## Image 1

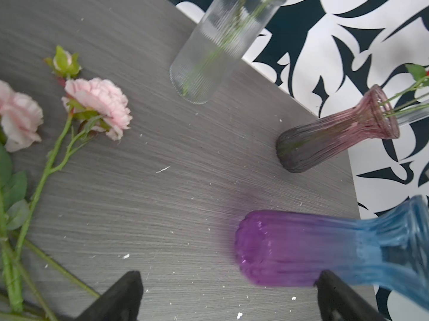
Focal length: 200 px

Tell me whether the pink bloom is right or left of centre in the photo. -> left
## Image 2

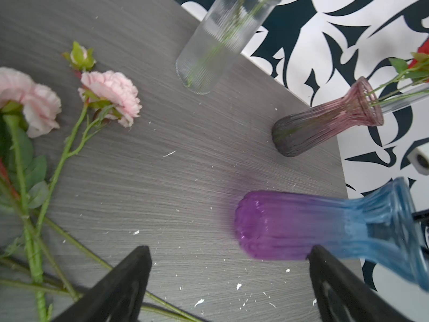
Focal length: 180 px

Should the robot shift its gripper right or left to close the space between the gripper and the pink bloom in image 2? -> left
